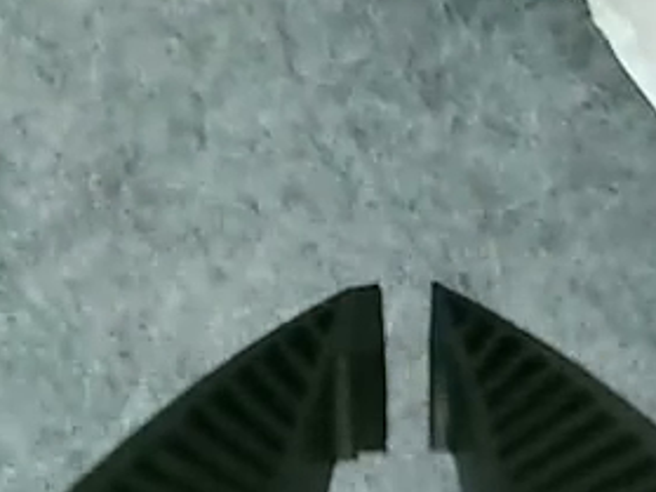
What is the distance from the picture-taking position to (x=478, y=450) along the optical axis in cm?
10.6

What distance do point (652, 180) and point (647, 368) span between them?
1.28 inches

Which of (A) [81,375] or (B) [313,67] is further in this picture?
(A) [81,375]

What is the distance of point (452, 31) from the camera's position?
166 millimetres

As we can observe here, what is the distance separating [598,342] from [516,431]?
3.00 inches

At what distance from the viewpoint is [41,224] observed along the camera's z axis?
19.1 cm

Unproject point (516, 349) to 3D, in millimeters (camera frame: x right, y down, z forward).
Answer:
(21, 12, 119)

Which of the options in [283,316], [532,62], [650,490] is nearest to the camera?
[650,490]

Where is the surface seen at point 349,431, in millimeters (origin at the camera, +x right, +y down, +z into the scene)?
(3, 21, 122)

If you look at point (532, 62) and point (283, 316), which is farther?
point (283, 316)

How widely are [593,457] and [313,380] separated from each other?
0.031m

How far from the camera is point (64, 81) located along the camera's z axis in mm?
180

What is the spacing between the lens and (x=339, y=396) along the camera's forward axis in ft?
0.393

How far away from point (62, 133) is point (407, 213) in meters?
0.060

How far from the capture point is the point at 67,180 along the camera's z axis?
7.36 inches

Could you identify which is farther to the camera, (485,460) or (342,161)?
(342,161)

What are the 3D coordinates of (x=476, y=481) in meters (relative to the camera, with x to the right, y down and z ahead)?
(0.014, 0.022, 0.104)

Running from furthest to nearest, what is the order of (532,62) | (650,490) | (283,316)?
1. (283,316)
2. (532,62)
3. (650,490)

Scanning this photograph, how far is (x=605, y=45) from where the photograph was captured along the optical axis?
0.534ft

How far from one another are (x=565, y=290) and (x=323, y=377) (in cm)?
7.2

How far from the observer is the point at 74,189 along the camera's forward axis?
18.7 cm

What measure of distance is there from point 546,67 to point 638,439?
0.258 feet

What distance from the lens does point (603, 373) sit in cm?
17.9
